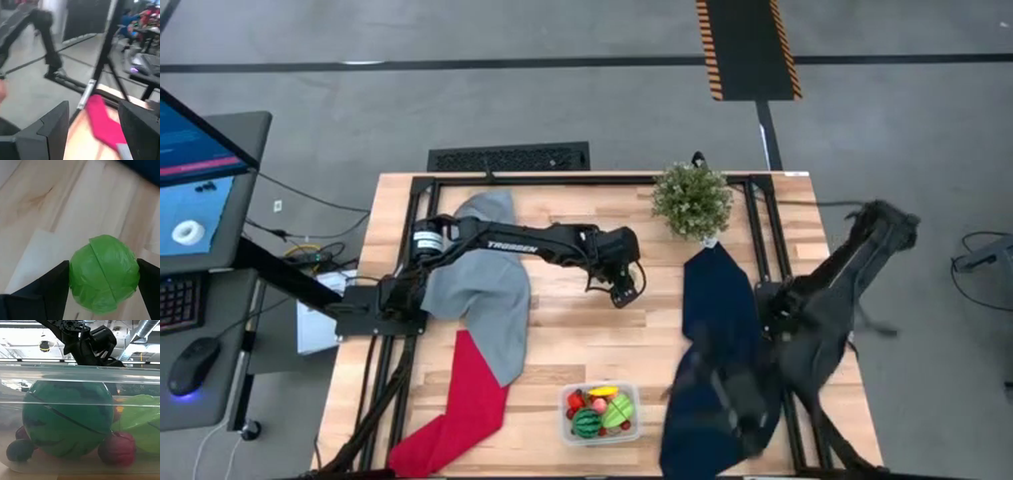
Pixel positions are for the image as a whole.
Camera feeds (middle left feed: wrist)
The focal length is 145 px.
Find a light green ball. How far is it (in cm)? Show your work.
Position in the image: (104, 273)
Endpoints: (75, 300), (129, 250)
Span in the image = √((129 − 75)² + (300 − 250)²) = 74 px
Physical span ≈ 5.2 cm
Distance from the camera = focal length × physical span / span in the image = 145 × 5.2 / 74 = 10.2 cm
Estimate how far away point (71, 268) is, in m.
0.098
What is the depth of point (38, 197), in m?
0.170
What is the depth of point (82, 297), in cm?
9.4
